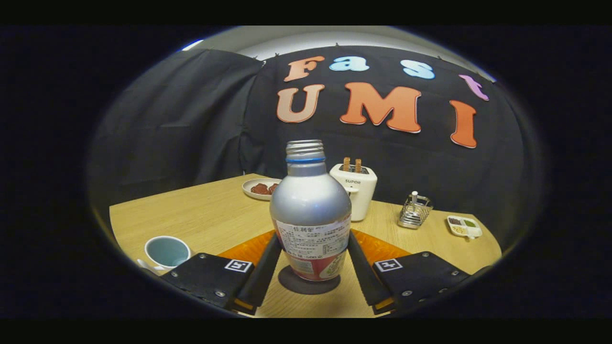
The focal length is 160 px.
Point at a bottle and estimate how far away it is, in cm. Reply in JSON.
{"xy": [311, 201], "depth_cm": 10.0}
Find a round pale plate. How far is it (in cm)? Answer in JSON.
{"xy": [266, 180], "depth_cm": 69.4}
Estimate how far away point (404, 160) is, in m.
0.598
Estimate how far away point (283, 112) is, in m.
0.833
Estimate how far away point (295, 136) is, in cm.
83.8
